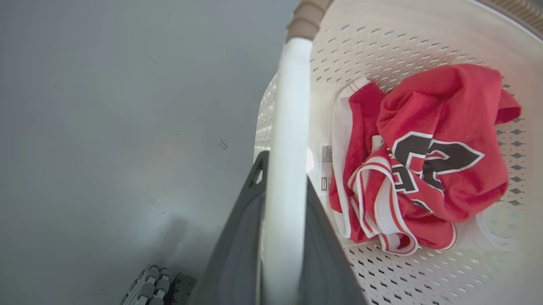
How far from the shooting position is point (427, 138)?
0.155 metres

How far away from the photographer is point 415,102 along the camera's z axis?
6.08 inches

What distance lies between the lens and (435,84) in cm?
15.3

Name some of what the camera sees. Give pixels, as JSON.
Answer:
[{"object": "small printed sticker", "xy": [326, 167]}]

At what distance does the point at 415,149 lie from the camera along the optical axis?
0.161m
